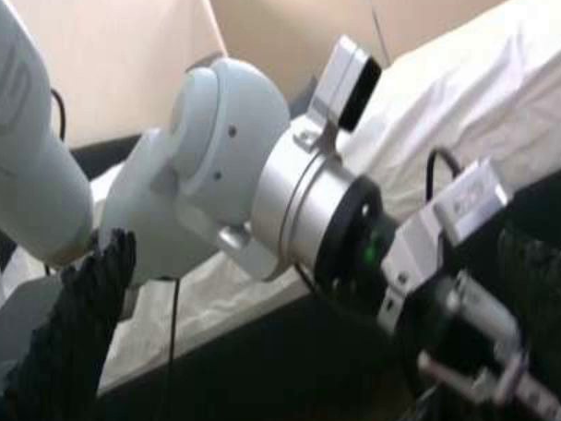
closer one? the spot at [153, 108] / the spot at [535, 98]
=> the spot at [535, 98]
Could you tell me how far apart the spot at [223, 282] and the spot at [153, 108] really are?
=> around 175.5cm
Can you tell if the spot at [257, 403] is more than 200cm away from the camera? Answer yes or no.
=> no
How far back from the lens is the spot at [545, 26]?
=> around 71.7cm
Could you work out the distance between the spot at [257, 403] and the spot at [382, 134]?
=> around 45.5cm
Which is at a greater distance from the camera, the spot at [223, 282] or the spot at [233, 26]?
=> the spot at [233, 26]
Report the depth value at the spot at [382, 134].
=> around 77.7cm
what's the real distance the spot at [545, 26] to the spot at [233, 26]
=> around 322.8cm
